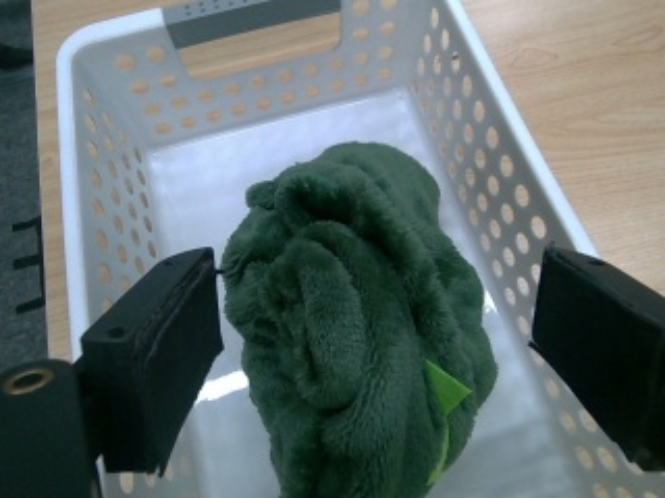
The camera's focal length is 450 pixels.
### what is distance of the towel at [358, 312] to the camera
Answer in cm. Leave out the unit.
12

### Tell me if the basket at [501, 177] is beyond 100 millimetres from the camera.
Yes

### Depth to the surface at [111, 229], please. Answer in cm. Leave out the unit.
18

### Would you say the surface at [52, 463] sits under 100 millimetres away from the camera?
Yes

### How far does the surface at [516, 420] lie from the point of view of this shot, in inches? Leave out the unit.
8

